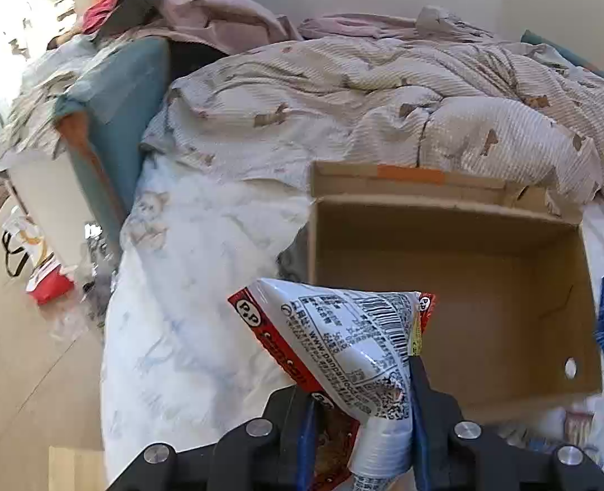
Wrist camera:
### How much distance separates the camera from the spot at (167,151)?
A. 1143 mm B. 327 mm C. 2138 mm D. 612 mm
D

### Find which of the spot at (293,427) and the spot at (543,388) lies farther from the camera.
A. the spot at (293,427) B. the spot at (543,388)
B

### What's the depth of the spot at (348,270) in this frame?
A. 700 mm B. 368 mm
B

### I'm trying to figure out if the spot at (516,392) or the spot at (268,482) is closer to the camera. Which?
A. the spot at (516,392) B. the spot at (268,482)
B

